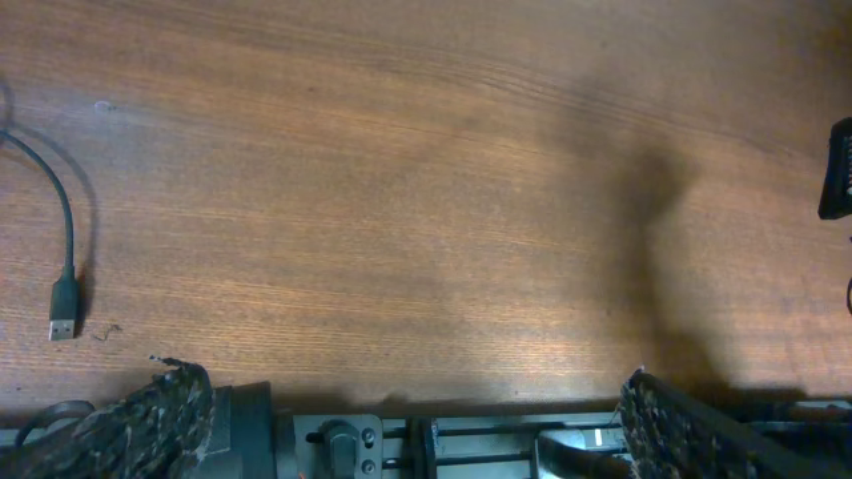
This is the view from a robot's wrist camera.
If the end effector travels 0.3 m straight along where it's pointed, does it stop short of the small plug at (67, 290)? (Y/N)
N
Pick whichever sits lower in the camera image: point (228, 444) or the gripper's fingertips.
point (228, 444)
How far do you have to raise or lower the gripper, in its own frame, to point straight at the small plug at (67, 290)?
8.5 cm down
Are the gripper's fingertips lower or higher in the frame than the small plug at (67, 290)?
lower
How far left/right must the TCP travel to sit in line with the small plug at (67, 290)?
24.1 cm left
